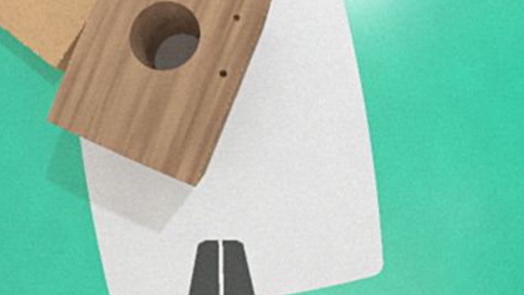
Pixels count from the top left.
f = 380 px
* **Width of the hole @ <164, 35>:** 4.4 centimetres
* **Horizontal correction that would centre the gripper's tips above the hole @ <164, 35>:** 9.8 centimetres
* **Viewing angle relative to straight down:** 5°
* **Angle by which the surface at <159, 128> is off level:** 0°
